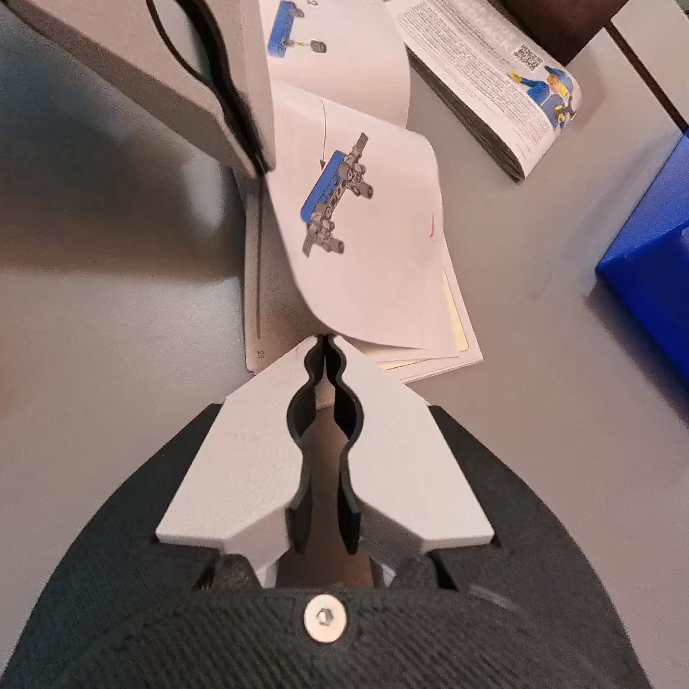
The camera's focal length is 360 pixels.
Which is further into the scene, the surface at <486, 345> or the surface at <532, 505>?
the surface at <486, 345>
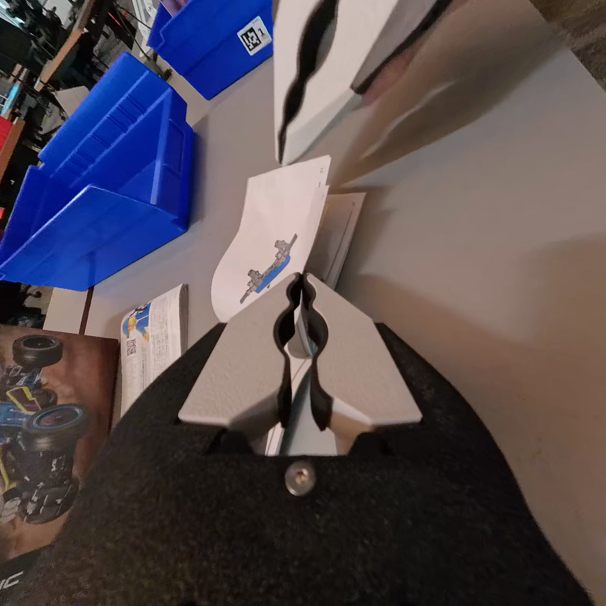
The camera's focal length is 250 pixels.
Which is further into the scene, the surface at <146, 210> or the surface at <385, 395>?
the surface at <146, 210>
